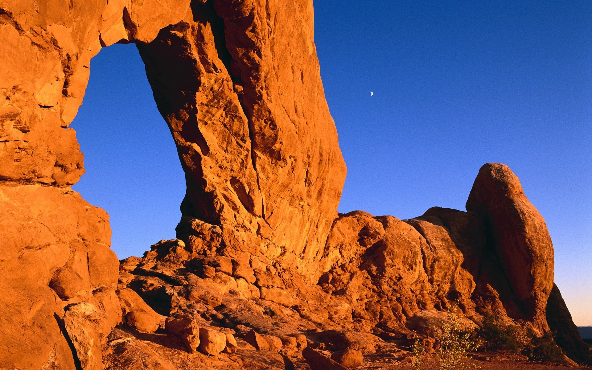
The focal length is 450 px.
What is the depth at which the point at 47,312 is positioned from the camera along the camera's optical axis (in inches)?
242

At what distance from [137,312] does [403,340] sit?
10388mm

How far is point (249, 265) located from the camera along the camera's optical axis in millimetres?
15609

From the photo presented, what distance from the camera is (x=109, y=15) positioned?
815 centimetres

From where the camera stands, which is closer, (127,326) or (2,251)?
(2,251)

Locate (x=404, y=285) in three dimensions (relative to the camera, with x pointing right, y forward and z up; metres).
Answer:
(5.56, 23.17, -5.11)

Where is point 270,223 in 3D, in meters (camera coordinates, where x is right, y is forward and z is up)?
(-0.98, 17.53, -1.49)

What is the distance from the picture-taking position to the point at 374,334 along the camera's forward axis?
18.1m

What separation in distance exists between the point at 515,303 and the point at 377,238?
8830mm

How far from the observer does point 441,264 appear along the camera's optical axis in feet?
81.3

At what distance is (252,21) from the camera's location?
46.3ft

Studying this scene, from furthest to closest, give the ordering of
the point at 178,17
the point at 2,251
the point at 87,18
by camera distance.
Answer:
the point at 178,17
the point at 87,18
the point at 2,251

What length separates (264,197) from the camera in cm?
1725

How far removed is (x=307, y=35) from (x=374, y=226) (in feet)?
34.3

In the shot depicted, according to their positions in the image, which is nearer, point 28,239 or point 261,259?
point 28,239

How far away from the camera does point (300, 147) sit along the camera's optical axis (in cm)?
1880

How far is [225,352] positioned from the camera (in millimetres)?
9039

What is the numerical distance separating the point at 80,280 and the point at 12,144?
229 centimetres

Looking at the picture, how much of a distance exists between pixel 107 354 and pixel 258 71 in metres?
10.6

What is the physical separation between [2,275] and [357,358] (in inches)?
317

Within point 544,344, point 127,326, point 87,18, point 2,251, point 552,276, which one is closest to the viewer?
point 2,251

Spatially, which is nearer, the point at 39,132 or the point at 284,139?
the point at 39,132

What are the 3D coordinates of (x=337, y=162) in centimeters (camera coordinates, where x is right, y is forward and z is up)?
(205, 2231, 113)
